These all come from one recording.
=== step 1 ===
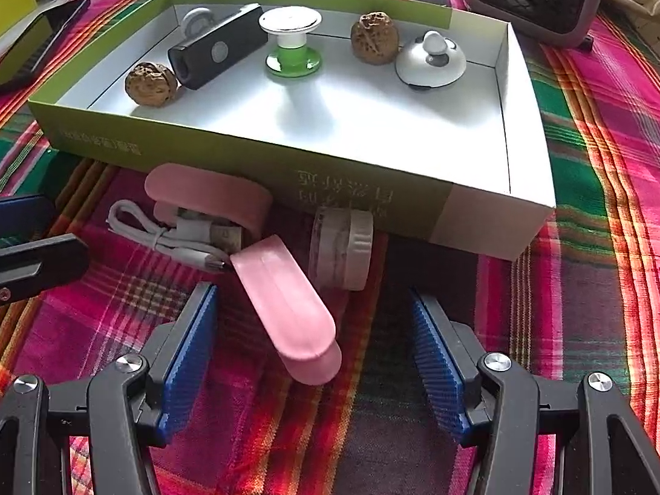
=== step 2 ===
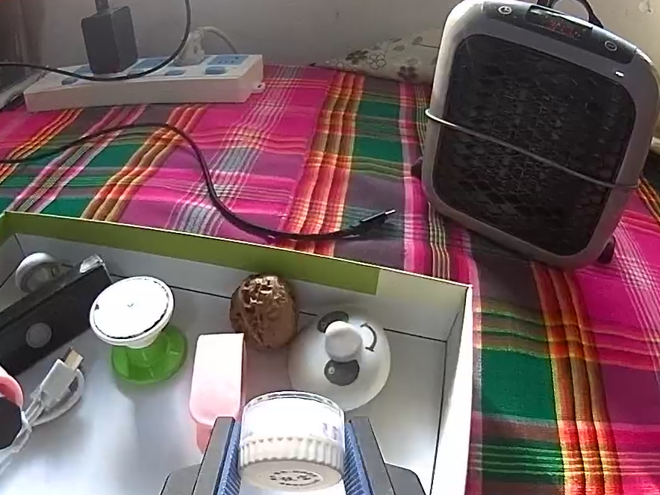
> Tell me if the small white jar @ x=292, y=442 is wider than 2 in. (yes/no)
No.
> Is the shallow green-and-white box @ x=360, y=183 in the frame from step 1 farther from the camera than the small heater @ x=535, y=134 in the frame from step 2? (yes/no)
No.
